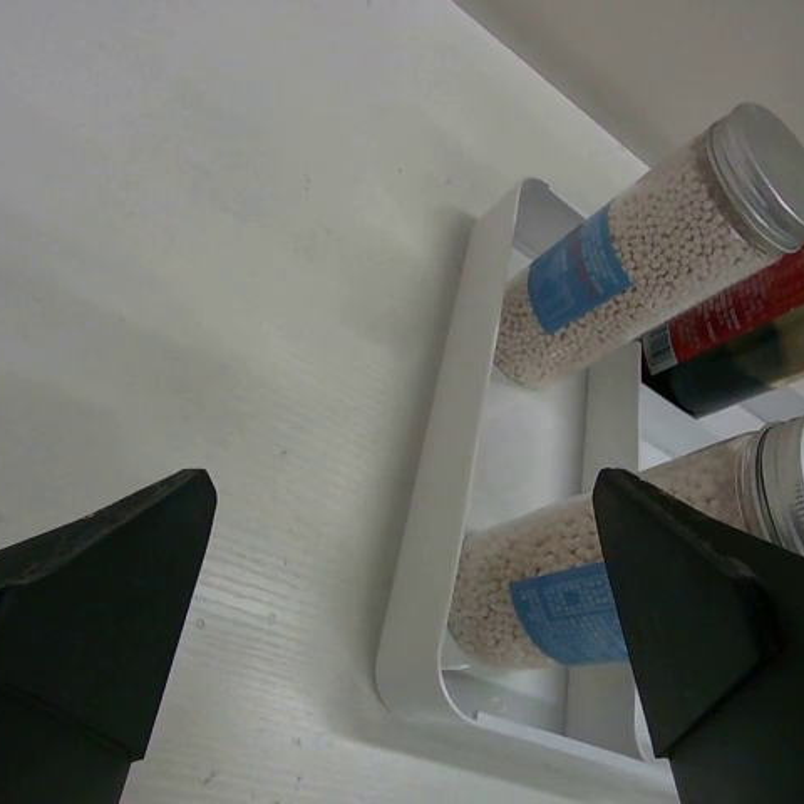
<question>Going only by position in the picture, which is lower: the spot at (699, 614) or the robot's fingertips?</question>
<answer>the spot at (699, 614)</answer>
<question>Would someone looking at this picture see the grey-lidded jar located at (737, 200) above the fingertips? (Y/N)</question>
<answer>Y</answer>
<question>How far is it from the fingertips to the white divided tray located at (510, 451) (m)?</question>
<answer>0.178 m</answer>
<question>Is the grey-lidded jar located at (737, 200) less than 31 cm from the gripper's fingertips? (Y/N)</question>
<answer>Y</answer>
